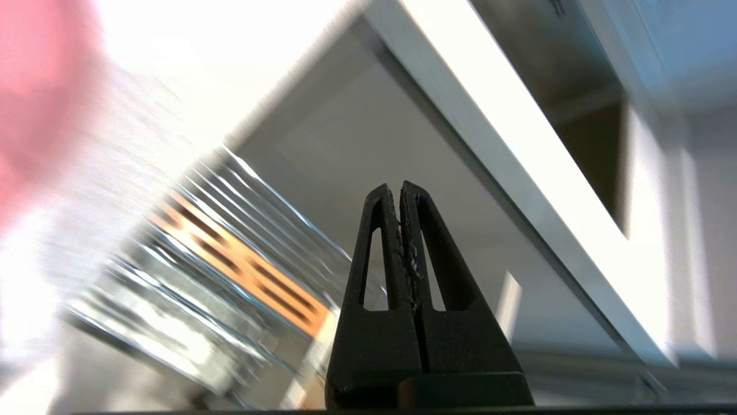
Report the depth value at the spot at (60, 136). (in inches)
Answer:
6.3 in.
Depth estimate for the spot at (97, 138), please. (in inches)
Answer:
6.6 in.
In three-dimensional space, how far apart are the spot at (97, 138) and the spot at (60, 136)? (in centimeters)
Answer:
1.3 cm.
